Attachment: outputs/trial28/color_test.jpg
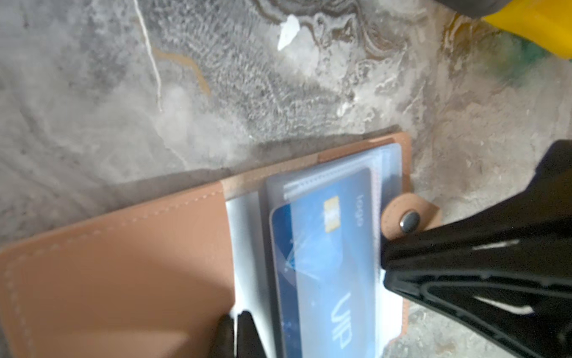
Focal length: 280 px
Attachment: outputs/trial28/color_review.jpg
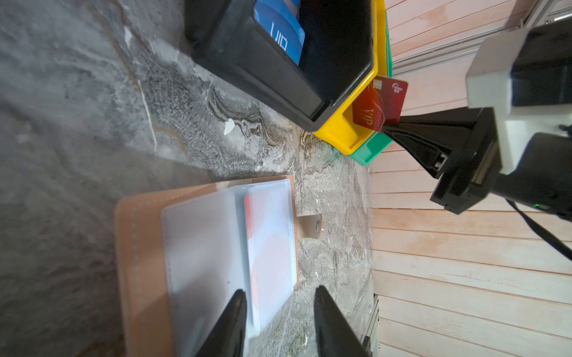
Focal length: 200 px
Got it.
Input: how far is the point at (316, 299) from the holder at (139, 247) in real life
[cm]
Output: 7.8
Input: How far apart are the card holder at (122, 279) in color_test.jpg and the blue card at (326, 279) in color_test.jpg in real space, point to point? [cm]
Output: 7.2
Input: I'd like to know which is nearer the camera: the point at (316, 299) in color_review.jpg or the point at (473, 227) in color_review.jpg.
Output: point at (316, 299) in color_review.jpg
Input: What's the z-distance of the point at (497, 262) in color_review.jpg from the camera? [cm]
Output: 54.8
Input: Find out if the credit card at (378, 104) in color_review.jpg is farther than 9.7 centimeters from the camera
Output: yes
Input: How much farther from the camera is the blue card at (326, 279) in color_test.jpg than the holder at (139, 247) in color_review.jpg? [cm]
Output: 2.9
